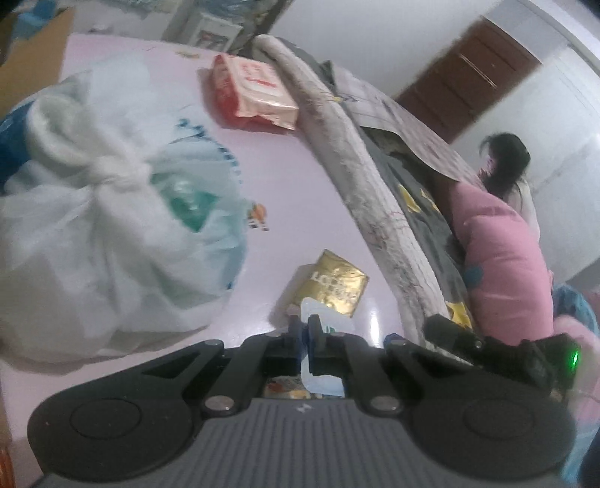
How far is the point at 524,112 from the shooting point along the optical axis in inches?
67.45

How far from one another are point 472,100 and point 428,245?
2.463 meters

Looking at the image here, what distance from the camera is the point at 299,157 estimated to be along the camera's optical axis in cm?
41.9

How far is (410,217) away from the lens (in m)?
0.459

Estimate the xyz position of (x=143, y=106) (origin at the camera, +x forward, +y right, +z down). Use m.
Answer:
(0.127, -0.094, -0.085)

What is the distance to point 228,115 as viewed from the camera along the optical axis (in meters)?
0.352

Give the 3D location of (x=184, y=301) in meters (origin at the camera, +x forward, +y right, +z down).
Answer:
(0.151, -0.070, 0.028)

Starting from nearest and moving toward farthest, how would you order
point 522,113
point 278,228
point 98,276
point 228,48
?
point 98,276
point 278,228
point 228,48
point 522,113

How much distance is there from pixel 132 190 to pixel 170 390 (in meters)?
0.098

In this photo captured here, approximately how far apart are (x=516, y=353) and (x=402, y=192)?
0.416 metres

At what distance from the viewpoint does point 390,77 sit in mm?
2229

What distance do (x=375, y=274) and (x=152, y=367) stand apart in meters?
0.314

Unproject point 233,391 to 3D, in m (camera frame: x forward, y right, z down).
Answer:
(0.064, -0.018, 0.035)

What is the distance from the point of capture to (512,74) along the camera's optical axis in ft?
5.281

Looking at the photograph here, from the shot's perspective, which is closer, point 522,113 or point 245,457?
point 245,457

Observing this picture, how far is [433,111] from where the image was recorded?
2.266 meters

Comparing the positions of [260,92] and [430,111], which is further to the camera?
[430,111]

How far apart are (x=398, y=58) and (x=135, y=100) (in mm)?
2713

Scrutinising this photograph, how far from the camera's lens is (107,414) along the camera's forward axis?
4.5cm

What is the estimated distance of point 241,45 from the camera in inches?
53.36

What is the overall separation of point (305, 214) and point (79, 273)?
0.282 metres

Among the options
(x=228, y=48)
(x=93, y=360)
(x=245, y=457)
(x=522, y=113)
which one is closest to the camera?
(x=245, y=457)

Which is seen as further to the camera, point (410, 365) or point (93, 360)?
point (93, 360)
